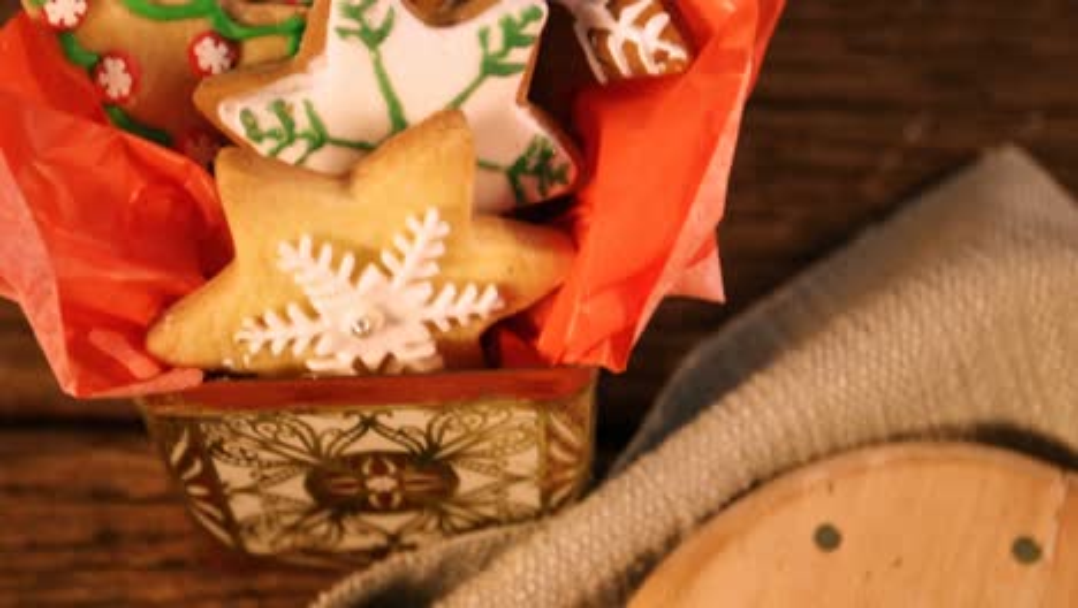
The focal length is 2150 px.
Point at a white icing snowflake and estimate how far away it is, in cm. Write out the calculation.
Pixel: (369, 307)
Edges: (236, 335), (494, 286)
Size in pixels = sqrt((494 - 236)**2 + (335 - 286)**2) = 263 px
Real size ~ 5.5 cm
Distance from the camera = focal length * real size / size in pixels = 2150 * 5.5 / 263 = 45.0 cm
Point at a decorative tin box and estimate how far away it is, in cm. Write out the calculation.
Pixel: (376, 457)
Edges: (169, 470), (593, 443)
Size in pixels = sqrt((593 - 169)**2 + (470 - 443)**2) = 425 px
Real size ~ 9.6 cm
Distance from the camera = focal length * real size / size in pixels = 2150 * 9.6 / 425 = 48.6 cm
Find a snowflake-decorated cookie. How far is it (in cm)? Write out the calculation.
Pixel: (360, 268)
Edges: (153, 328), (563, 236)
Size in pixels = sqrt((563 - 153)**2 + (328 - 236)**2) = 420 px
Real size ~ 8.8 cm
Distance from the camera = focal length * real size / size in pixels = 2150 * 8.8 / 420 = 45.0 cm
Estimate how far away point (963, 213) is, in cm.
56.8
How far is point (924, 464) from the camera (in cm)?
51.5
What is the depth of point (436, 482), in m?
0.50
